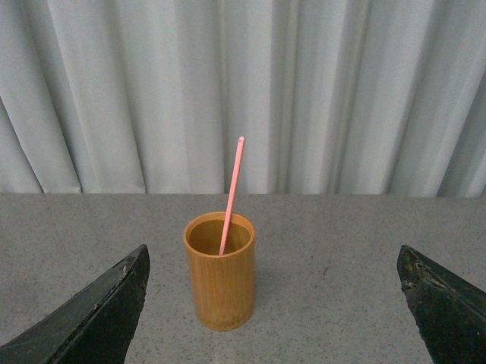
teleop here, will the cup fit between the pads at 19 cm open? Return a boolean.
true

longest dimension the cup
roughly 14.7 cm

Please report the distance between the lens and the cup.
roughly 32.9 cm

